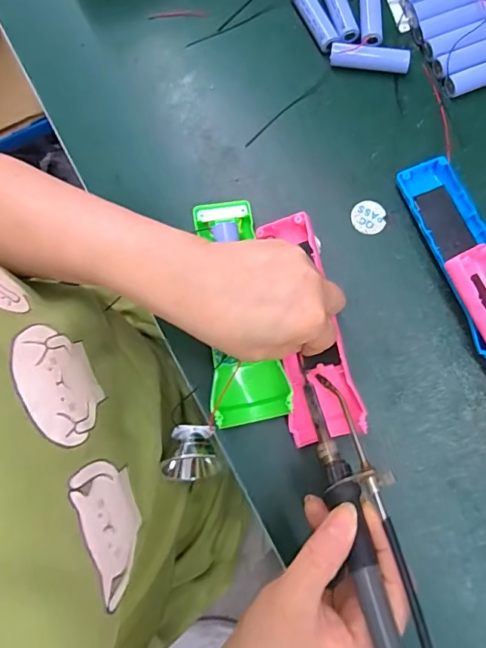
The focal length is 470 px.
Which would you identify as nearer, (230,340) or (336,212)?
(230,340)

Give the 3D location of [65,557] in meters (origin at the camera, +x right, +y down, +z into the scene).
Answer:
(-0.066, 0.088, 0.216)

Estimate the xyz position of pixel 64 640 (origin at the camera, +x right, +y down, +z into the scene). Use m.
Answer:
(-0.063, 0.115, 0.214)

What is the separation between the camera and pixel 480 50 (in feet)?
1.085

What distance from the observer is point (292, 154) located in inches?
14.10

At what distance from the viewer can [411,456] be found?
330mm

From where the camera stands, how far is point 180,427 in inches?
13.32

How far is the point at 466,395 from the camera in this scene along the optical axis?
32.9 cm

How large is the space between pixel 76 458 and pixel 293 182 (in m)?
0.236

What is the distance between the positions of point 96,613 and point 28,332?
120mm

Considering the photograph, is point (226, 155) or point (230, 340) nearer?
point (230, 340)

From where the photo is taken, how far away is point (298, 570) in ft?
0.833

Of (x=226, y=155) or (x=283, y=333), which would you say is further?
(x=226, y=155)

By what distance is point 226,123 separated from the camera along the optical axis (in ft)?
1.207

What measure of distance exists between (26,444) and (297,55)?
1.127ft

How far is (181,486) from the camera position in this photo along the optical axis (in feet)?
1.201

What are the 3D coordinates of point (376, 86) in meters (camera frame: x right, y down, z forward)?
(0.114, -0.203, 0.357)

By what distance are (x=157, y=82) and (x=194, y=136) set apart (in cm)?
5.9

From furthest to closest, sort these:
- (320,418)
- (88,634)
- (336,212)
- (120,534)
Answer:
(336,212)
(320,418)
(120,534)
(88,634)

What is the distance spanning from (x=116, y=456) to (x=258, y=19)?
35.6cm

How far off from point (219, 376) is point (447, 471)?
0.170 m

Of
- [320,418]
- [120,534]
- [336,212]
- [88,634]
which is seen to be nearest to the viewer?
[88,634]

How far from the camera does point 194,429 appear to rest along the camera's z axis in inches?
13.40
